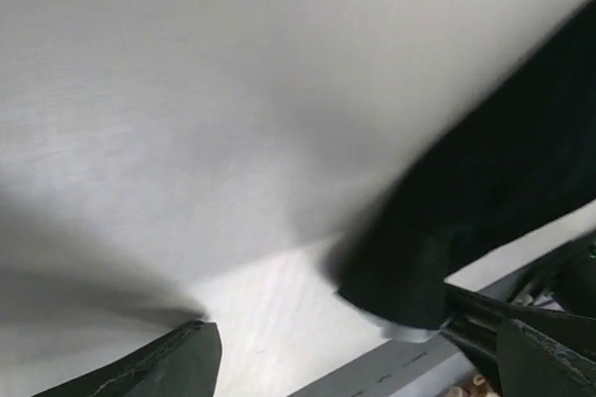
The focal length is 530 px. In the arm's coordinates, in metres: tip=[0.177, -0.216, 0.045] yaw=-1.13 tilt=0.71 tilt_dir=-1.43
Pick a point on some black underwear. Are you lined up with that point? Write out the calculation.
Black underwear: at (565, 141)
Going straight down, the gripper lands at: (296, 262)
Offset right in the image ≈ 0.108 m
Offset up in the image ≈ -0.006 m (as if seen from straight overhead; perspective puts the point's pixel above the landing spot)
Image right, in the arm's axes = (cos(yaw), sin(yaw)) = (cos(-1.13), sin(-1.13)) = (0.427, -0.904)
Image up, in the arm's axes = (-sin(yaw), cos(yaw)) = (0.904, 0.427)
Move = offset right × image right + offset up × image up = 0.108 × (0.427, -0.904) + (-0.006) × (0.904, 0.427) = (0.041, -0.100) m
Goal = tip + move = (0.177, -0.216) + (0.041, -0.100) = (0.218, -0.316) m
Distance to move = √(0.041² + (-0.100)²) = 0.108 m
Lined up (within 0.02 m)? 0.108 ≥ 0.02, so no
